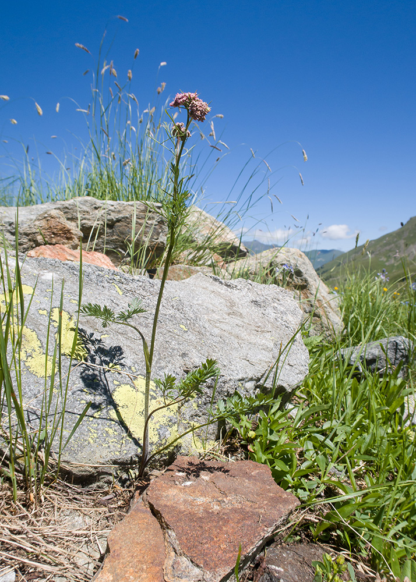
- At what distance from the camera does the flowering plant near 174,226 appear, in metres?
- 0.442 metres
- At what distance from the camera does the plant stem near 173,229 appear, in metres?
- 0.443 metres
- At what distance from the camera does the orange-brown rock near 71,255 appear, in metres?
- 0.889 metres
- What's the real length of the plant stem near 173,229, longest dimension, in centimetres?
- 40.0 centimetres
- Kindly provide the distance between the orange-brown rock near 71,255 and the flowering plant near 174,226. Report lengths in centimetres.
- 52.1 centimetres
